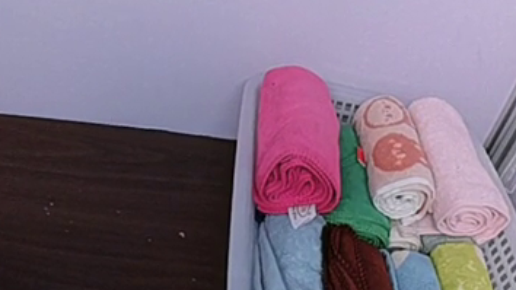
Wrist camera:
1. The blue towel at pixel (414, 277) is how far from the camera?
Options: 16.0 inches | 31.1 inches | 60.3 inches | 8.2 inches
16.0 inches
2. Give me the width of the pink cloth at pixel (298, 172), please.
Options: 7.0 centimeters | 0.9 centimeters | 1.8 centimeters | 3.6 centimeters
7.0 centimeters
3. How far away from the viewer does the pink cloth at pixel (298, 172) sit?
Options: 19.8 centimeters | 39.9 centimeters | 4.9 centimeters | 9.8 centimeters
39.9 centimeters
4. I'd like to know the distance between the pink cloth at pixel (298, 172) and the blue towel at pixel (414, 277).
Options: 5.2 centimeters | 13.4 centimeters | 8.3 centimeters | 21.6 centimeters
13.4 centimeters
